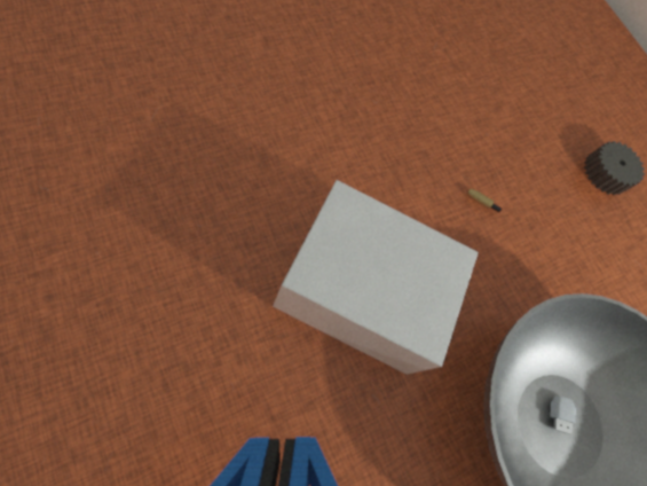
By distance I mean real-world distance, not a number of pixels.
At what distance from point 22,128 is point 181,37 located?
167mm

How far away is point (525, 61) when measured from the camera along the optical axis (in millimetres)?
518

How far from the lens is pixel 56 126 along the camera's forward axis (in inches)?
14.75

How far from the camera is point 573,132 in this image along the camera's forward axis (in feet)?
1.62

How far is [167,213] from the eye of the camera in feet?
1.21

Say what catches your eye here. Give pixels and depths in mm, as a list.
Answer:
- plug (563, 414): 359 mm
- gear (614, 167): 455 mm
- box (378, 281): 312 mm
- bowl (610, 401): 379 mm

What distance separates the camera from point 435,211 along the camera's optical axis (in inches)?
16.54

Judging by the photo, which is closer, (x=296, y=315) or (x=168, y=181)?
(x=296, y=315)

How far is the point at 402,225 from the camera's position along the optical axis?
332 mm

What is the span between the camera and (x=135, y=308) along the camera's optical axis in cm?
33.6

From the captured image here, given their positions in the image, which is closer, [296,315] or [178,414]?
[178,414]

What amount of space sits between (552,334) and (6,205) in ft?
1.49

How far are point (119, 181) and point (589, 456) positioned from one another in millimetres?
445

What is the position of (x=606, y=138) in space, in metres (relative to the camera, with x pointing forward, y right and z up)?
(0.500, 0.320, 0.119)

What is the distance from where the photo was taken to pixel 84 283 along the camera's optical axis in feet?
1.10

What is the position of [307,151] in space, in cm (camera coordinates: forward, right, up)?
(41.5, -1.5, 8.5)

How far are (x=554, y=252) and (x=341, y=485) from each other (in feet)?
0.95
